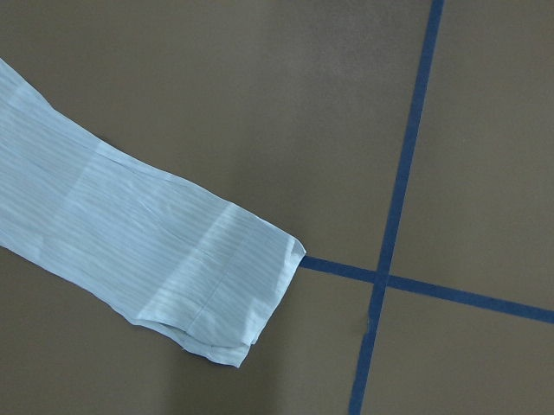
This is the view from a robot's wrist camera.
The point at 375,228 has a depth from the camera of 32.6 cm.
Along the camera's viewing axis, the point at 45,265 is 33.7 cm out.
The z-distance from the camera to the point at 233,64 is 34.4 cm.
